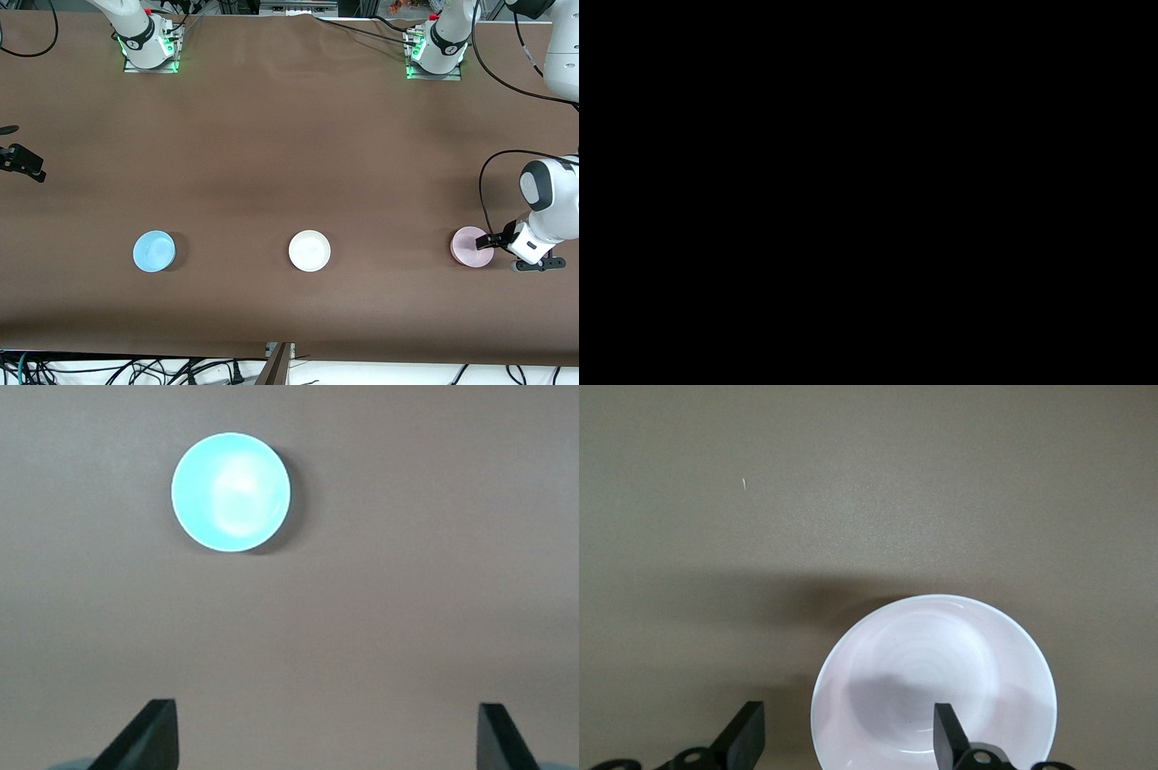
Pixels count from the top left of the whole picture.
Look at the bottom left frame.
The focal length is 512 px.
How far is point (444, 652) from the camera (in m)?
0.560
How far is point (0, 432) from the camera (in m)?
0.558
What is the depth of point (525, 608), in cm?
55.8
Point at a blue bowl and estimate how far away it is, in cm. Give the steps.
Position in the image: (231, 492)
Endpoints: (171, 492), (290, 492)
Size in pixels = 290 - 171 = 119 px
Actual size ≈ 12.0 cm
Depth = focal length × actual size / size in pixels = 512 × 12.0 / 119 = 51.6 cm
